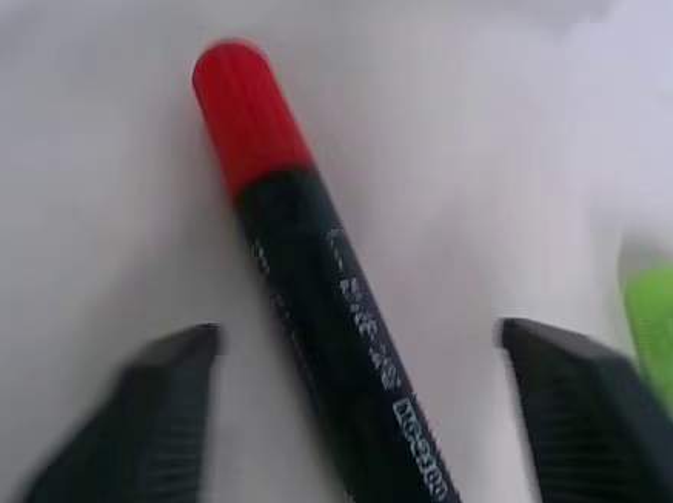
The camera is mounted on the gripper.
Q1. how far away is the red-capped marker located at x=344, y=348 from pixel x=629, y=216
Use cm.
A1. about 9.9 cm

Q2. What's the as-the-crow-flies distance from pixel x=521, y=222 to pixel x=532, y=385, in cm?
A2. about 6.1 cm

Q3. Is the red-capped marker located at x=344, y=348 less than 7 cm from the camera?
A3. no

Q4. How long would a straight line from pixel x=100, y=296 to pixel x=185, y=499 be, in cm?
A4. about 4.8 cm

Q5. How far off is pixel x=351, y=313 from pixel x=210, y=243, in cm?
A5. about 3.4 cm

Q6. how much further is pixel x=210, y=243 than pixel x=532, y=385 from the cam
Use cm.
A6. about 2.7 cm

